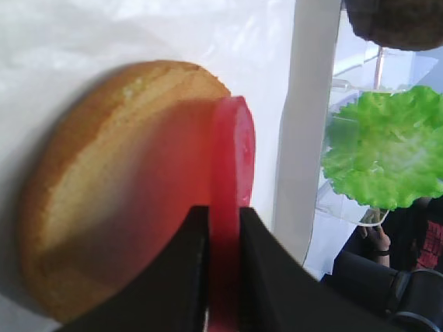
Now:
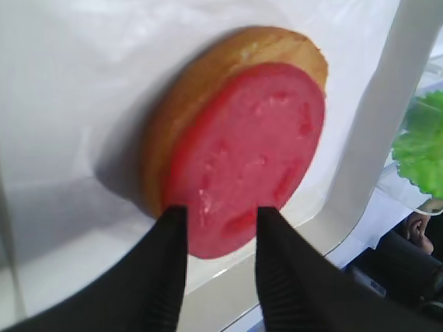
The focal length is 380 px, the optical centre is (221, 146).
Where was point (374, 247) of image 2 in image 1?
[330, 272]
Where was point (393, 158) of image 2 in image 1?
[325, 176]
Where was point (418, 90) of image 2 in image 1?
[332, 106]
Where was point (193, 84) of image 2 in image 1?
[69, 138]
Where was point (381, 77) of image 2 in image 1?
[292, 98]
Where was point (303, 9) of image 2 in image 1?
[193, 39]
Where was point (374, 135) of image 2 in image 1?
[300, 158]
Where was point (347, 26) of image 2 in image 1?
[245, 52]
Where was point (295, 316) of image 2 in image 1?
on the gripper
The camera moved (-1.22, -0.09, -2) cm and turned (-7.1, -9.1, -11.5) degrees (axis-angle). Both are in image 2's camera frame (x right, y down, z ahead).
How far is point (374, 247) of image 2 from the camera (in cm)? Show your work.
Match in image 1: (330, 272)
Lens distortion: small
With the camera's turn undone = (330, 272) rotated by (7.1, 9.1, 11.5) degrees = (369, 252)
Disparity in x = 369 − 374 = -5 px, too small to triangulate
Estimated depth ≈ 46.9 cm
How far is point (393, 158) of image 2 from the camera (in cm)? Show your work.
Match in image 1: (325, 176)
Lens distortion: small
With the camera's turn undone = (325, 176) rotated by (7.1, 9.1, 11.5) degrees = (388, 157)
Disparity in x = 388 − 393 = -5 px, too small to triangulate
Estimated depth ≈ 32.4 cm
